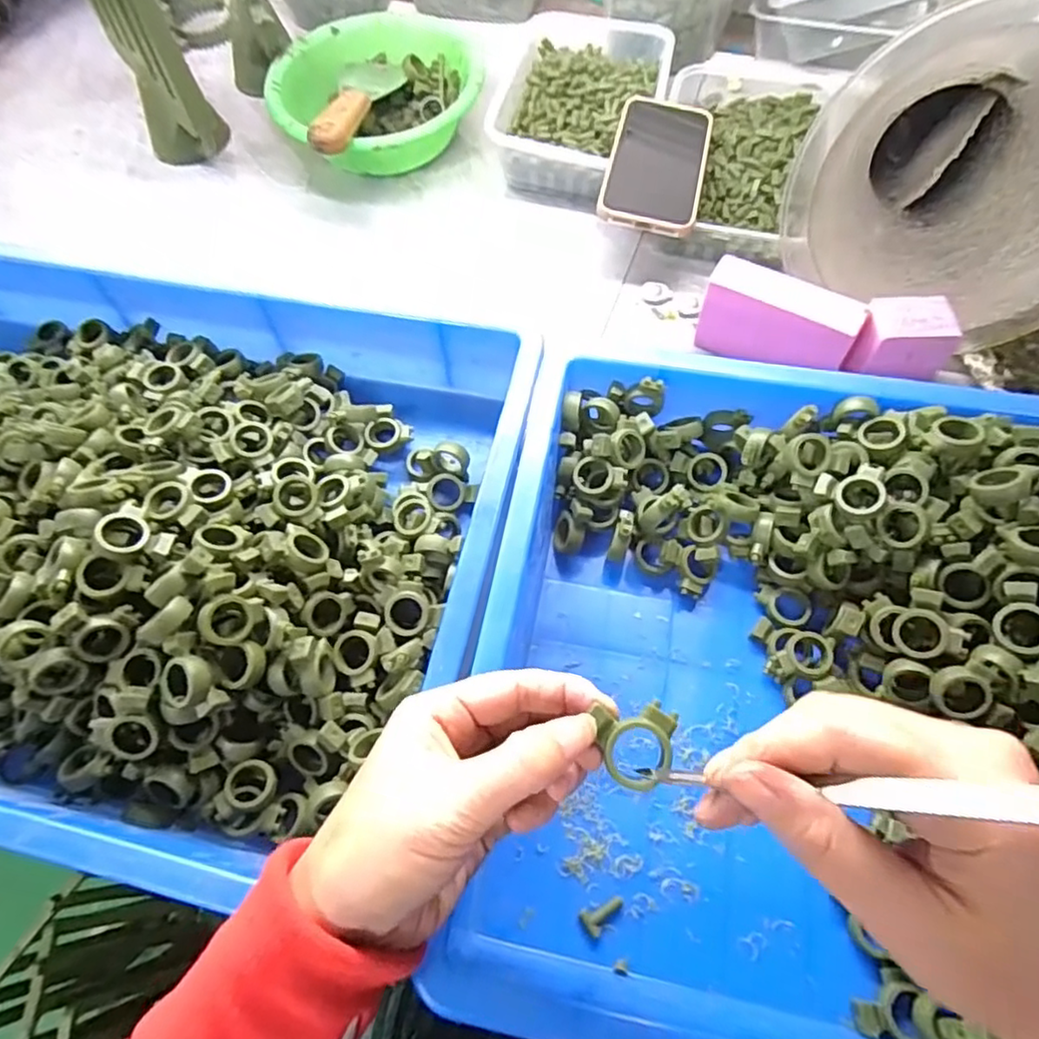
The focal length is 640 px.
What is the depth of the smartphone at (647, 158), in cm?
53.7
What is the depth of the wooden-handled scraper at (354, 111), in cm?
59.8
